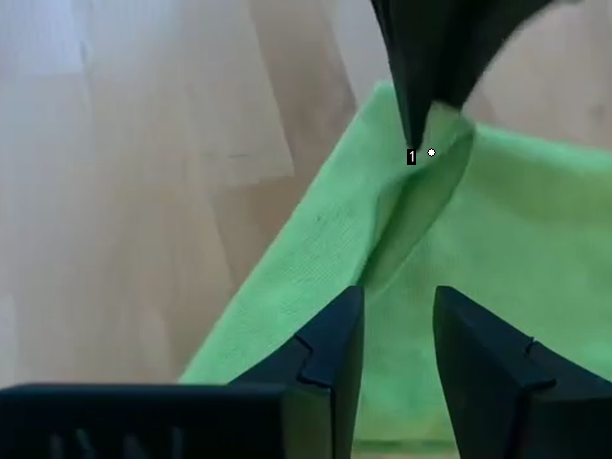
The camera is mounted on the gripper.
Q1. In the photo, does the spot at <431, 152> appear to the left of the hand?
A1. Nope

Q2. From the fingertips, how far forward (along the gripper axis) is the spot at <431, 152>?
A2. Around 86 mm

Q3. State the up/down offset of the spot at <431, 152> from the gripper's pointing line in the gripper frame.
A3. Up by 27 mm

